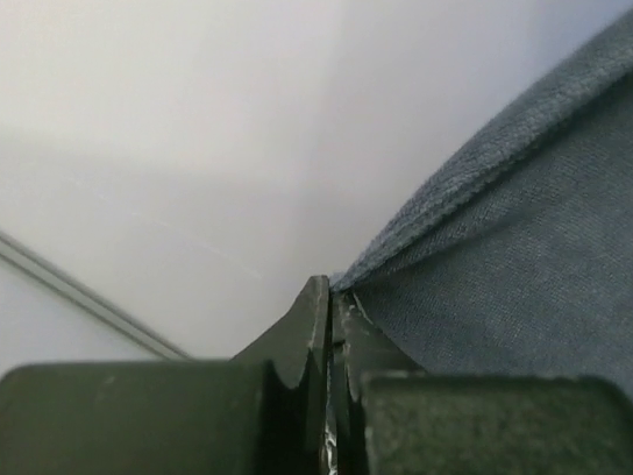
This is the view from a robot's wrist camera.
Query: How far is pixel 470,39 from me, looking through this camera? (Unit: m)
Result: 0.714 meters
Query: distance from camera to pixel 190,327? (Unit: m)
Result: 0.886 meters
Query: How far from pixel 470,39 is pixel 169,132? (Unit: m)
Result: 0.500 meters
Query: Is the distance from the camera to pixel 304,312 greater than the distance to pixel 169,132?
Result: no
Query: In the actual world, pixel 113,256 is how far from pixel 439,154? (Unit: m)
Result: 0.593 meters
Query: In this picture, how far from the camera is pixel 113,256? (Unit: m)
Result: 0.780 meters
Query: camera to pixel 439,154 distance pls
(Unit: m)
Result: 0.807 meters
Query: How far away does pixel 424,34 sit from the point where this was shot? (Unit: m)
Result: 0.697 meters
